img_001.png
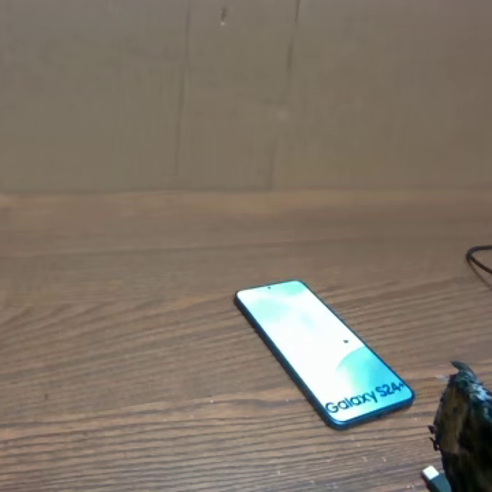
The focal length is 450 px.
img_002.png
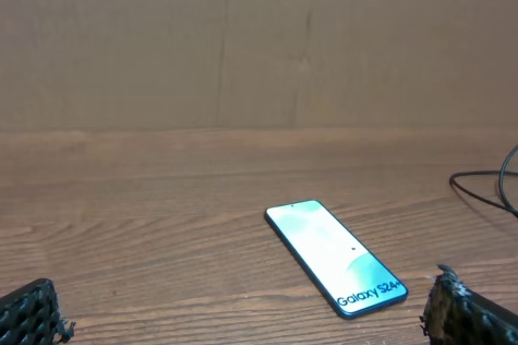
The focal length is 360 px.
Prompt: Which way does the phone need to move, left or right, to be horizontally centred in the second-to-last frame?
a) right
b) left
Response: b) left

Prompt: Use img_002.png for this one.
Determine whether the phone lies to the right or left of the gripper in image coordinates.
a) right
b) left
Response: a) right

